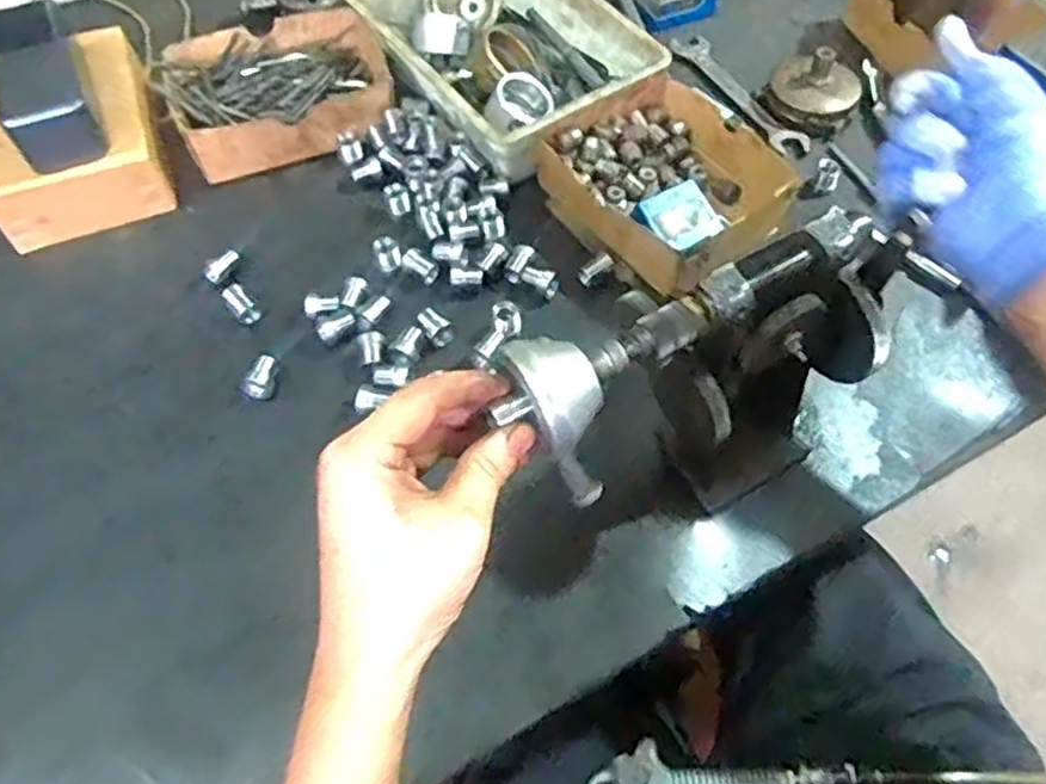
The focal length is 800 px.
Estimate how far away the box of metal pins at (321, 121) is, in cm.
67.6
